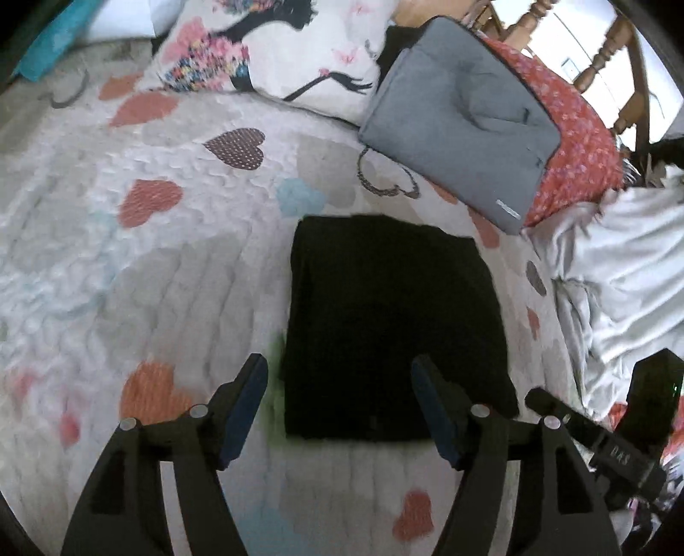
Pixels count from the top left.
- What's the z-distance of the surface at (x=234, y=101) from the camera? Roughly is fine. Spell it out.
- two hundred seventy-three millimetres
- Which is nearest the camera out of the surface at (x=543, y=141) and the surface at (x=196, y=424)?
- the surface at (x=196, y=424)
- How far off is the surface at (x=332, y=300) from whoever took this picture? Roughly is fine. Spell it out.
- one hundred sixty millimetres
